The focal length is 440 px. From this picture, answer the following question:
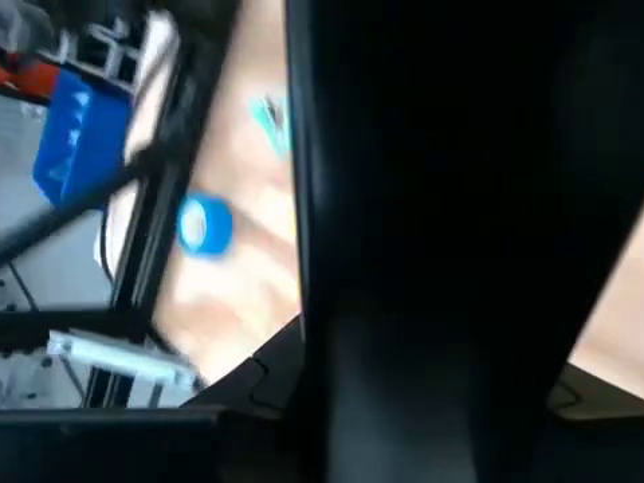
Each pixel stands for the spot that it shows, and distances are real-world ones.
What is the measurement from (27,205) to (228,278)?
3.221 m

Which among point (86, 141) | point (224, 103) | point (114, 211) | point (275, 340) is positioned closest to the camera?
point (275, 340)

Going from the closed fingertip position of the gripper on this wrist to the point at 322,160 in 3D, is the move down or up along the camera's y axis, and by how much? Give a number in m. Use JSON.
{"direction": "up", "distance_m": 0.028}

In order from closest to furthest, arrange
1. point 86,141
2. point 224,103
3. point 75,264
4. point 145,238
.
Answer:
1. point 224,103
2. point 145,238
3. point 86,141
4. point 75,264

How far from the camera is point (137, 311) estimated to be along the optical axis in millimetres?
524

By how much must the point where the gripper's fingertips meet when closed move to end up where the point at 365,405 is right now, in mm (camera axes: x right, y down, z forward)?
(-9, 7, -40)

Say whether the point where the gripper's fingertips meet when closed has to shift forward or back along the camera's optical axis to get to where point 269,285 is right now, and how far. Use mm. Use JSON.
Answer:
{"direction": "forward", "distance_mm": 295}

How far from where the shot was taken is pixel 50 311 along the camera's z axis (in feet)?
1.511

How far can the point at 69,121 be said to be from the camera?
201.8 cm

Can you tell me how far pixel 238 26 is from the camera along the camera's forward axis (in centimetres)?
45.2

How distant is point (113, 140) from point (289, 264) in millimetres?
1795

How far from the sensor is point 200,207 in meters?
0.436

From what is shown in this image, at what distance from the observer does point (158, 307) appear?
1.729ft

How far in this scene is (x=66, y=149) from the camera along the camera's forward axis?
2.099 m

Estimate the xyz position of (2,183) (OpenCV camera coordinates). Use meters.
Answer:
(-2.378, -0.434, 3.311)

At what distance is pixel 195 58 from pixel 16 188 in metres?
3.337

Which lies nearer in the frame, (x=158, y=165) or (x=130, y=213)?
(x=158, y=165)

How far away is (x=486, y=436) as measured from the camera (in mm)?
69

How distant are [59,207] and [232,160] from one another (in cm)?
16.8

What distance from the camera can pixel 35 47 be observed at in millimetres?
254

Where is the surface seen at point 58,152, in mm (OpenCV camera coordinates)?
(-1244, -421, 2095)

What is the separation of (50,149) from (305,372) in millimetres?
2402

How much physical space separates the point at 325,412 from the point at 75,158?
6.964 ft

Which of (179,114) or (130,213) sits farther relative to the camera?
(130,213)

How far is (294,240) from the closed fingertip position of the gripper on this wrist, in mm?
280

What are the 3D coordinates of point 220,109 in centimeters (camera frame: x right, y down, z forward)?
(-10.7, -14.0, 46.4)
